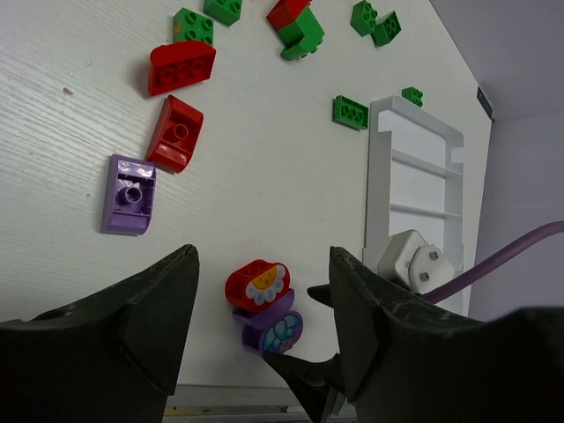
### Fingertips: closer than 30 cm to the purple lego located at (132, 176)?
yes

### Is the green brick located at (192, 25) beyond where the jaws end up after a 12 cm advance along their pointing direction?
yes

### Is the gripper more to the left than the green brick located at (192, 25) is?
no

